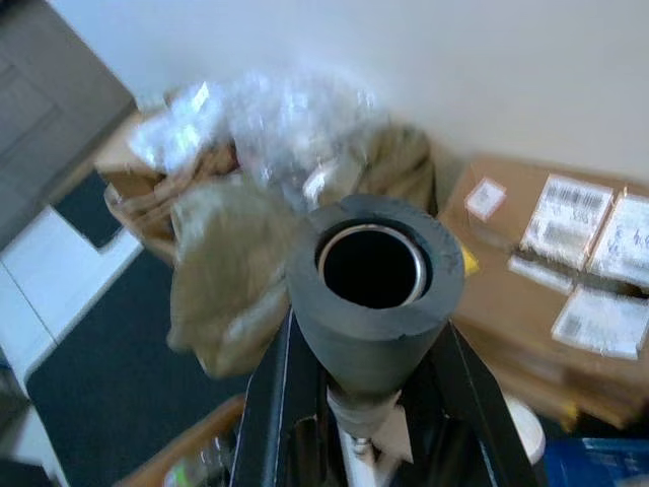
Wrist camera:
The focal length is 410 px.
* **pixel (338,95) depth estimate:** 774 millimeters
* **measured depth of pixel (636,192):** 608 millimeters
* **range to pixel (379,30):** 653 millimeters
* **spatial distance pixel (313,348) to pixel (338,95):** 764 millimeters
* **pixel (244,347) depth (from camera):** 673 millimeters
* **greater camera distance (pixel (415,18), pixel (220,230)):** Pixel (220,230)
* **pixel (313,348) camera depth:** 72 millimeters
